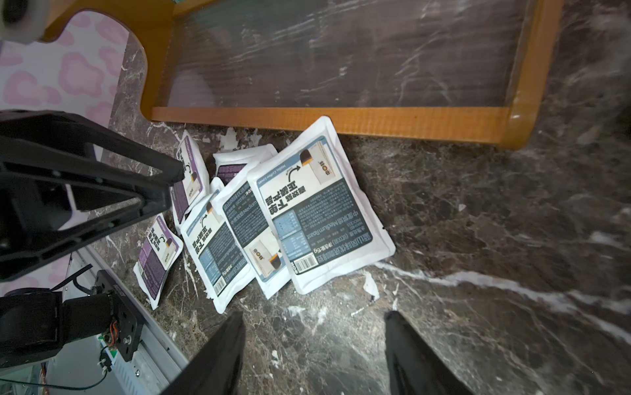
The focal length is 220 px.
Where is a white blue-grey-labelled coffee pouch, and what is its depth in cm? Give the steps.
Position in the image: (325, 224)
Edges: (284, 148), (348, 272)
Apparent span = sqrt((348 - 284)^2 + (272 - 148)^2) = 140 px
Actual span ≈ 11.9 cm
Depth = focal length * actual span / apparent span = 220 * 11.9 / 140 = 18.7 cm
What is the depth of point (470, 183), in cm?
15.7
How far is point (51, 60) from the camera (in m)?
0.483
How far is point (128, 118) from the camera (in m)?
0.481
